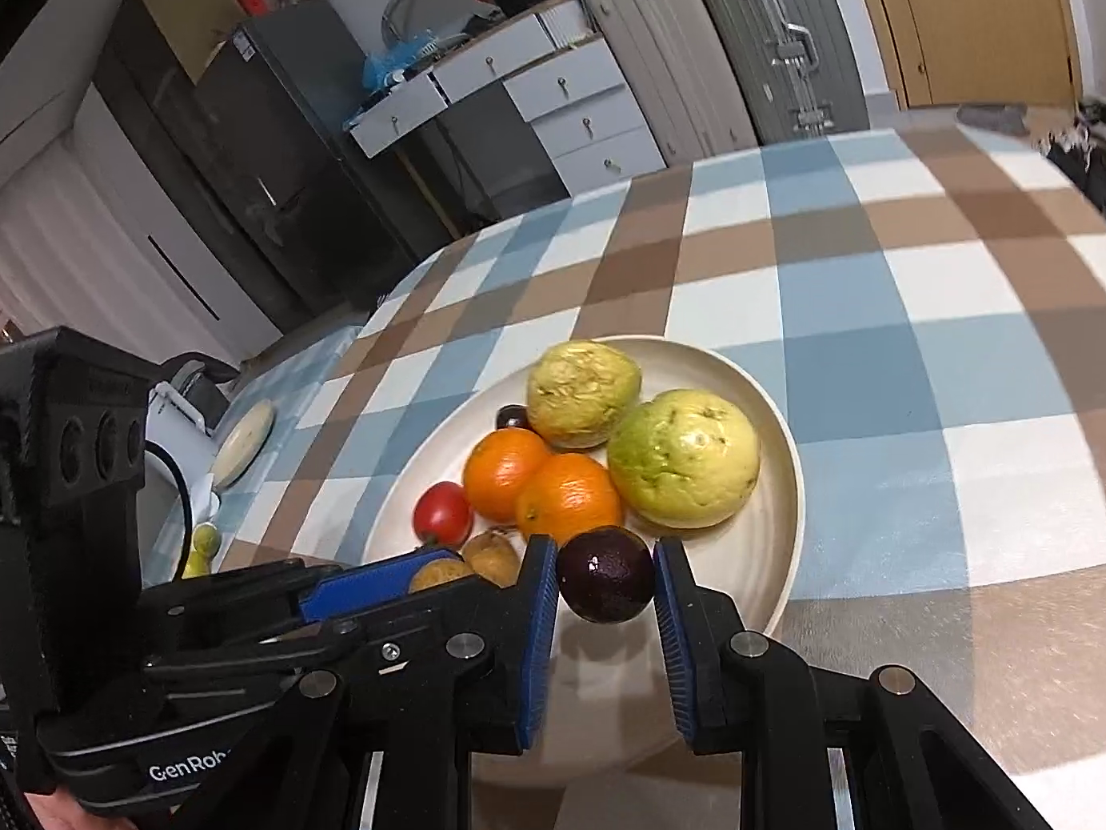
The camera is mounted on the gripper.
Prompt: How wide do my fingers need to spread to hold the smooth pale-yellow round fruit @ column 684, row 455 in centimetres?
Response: Roughly 4.8 cm.

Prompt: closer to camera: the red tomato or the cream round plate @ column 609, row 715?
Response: The nearer one is the cream round plate.

